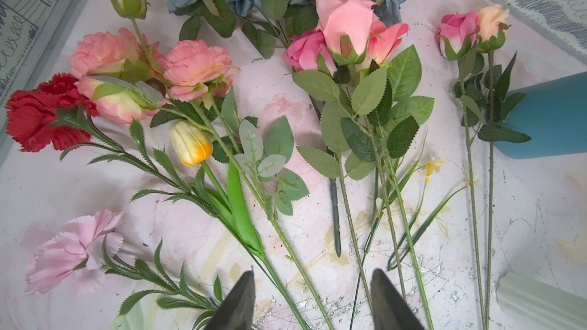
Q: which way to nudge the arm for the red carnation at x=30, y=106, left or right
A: left
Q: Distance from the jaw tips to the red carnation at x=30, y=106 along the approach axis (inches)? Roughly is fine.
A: 5 in
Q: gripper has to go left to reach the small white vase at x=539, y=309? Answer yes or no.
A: no
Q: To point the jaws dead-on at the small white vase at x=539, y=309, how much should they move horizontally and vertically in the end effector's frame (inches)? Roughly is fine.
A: 11 in to the right, 8 in down
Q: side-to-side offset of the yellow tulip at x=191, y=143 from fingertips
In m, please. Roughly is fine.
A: 0.12 m to the left
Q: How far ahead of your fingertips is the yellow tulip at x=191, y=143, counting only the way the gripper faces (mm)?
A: 147 mm
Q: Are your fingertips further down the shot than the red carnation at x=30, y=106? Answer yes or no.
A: yes
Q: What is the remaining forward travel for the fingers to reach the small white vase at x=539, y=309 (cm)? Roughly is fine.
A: 12 cm
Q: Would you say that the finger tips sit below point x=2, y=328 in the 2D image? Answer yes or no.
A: no
